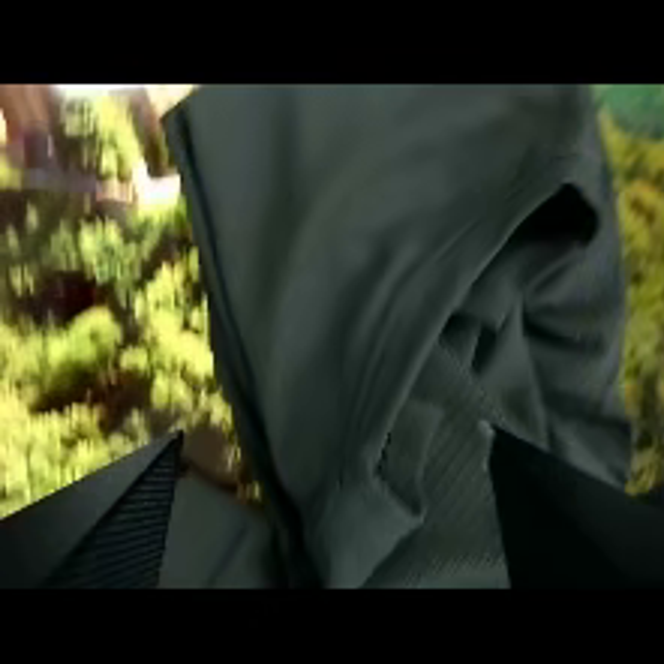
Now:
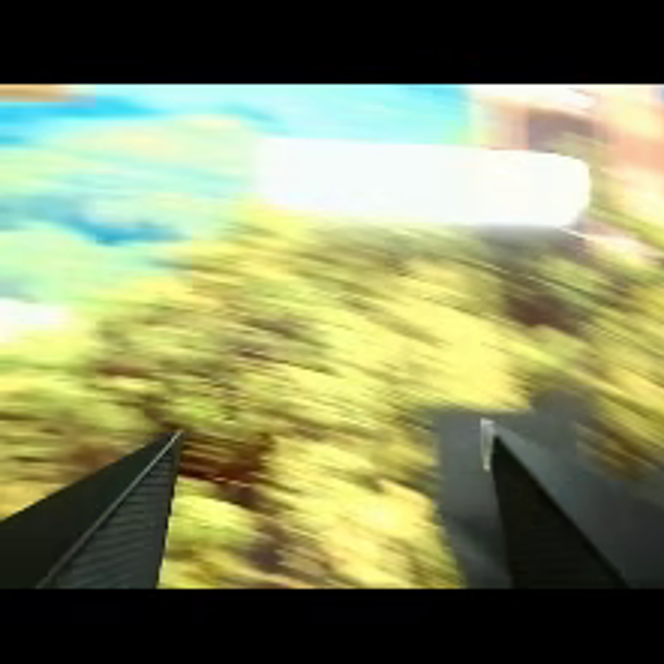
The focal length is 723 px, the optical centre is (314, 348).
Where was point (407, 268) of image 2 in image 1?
out of view
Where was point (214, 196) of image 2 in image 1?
out of view
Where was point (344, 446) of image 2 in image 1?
out of view
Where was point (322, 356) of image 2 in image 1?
out of view
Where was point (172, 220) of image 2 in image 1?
out of view
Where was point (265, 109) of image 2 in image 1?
out of view
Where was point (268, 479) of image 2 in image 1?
out of view
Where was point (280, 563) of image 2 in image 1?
out of view
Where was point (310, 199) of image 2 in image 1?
out of view
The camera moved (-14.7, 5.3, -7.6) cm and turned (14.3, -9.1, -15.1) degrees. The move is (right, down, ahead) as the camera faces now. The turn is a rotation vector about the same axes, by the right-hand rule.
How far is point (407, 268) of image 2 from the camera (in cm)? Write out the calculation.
Match in image 1: out of view, so can't triangulate
Estimated depth: about 42.6 cm
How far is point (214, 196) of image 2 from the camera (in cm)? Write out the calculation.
Match in image 1: out of view, so can't triangulate
Estimated depth: about 41.6 cm
